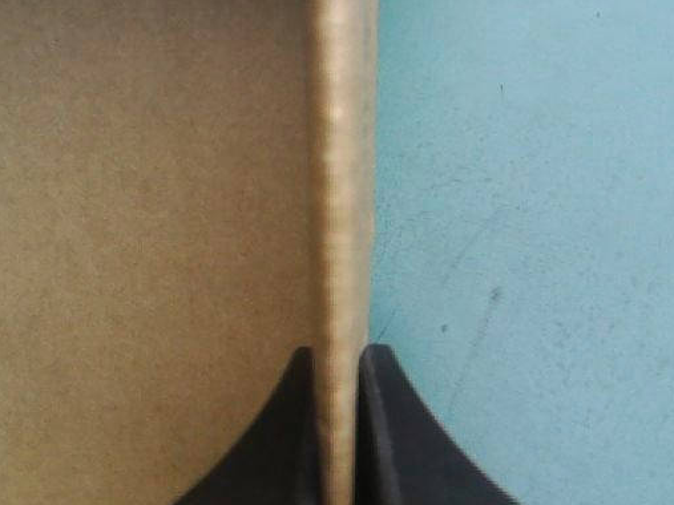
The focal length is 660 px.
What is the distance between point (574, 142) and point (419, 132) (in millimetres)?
101

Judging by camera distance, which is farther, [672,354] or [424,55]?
[424,55]

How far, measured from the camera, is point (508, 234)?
0.416m

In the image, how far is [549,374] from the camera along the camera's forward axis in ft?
1.277

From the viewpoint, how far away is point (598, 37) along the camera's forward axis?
451 mm

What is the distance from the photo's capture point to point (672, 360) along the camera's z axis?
1.266 feet

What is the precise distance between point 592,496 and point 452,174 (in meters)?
0.204

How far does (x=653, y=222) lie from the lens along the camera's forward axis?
1.346 feet

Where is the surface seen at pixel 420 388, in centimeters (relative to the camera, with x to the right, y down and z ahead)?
(4.9, 8.0, 39.2)

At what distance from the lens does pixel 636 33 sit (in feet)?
1.473

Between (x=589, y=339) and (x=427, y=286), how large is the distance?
9.9 cm

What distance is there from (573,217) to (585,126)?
0.212ft

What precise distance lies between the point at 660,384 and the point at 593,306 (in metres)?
0.055

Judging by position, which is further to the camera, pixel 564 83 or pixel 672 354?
pixel 564 83

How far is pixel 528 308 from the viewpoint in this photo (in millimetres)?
401

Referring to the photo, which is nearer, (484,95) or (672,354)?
(672,354)

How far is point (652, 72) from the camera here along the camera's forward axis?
1.443 feet

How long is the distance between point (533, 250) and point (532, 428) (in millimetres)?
106

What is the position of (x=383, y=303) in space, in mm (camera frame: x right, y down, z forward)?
(29, 32, 409)

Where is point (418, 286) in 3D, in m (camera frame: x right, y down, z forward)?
(0.051, 0.021, 0.411)

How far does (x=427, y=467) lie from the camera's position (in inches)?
3.19
